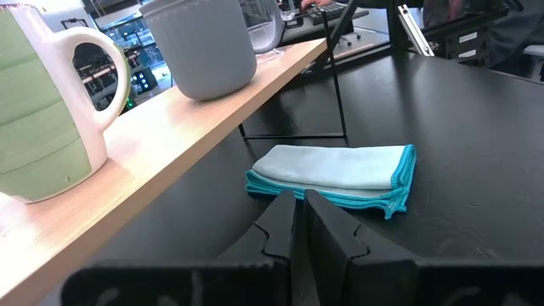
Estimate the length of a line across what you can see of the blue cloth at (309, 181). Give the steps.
Real size ≈ 19.8 cm
Opposite edges: (247, 182), (410, 181)
Apparent size = √((410 - 247)² + (182 - 181)²) = 163 px
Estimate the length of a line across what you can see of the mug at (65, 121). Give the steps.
Real size ≈ 10.2 cm
Opposite edges: (65, 31), (65, 190)
Apparent size = 190 - 31 = 159 px
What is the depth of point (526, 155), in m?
0.28
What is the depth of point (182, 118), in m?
0.24
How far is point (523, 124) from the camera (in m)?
0.32
